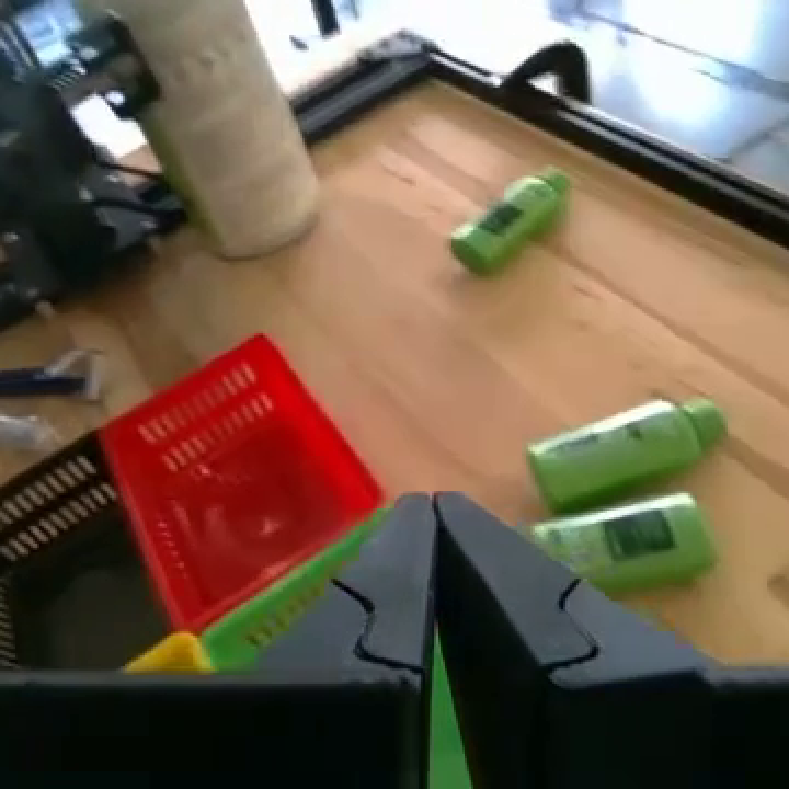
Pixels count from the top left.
### If you cut the photo in half but wanted to keep the part of the red basket near (244, 483), which half would you keep, left or right?
left

### Suppose the red basket near (244, 483) gets bumped leftward in the photo. Does that move it toward the centre?
no

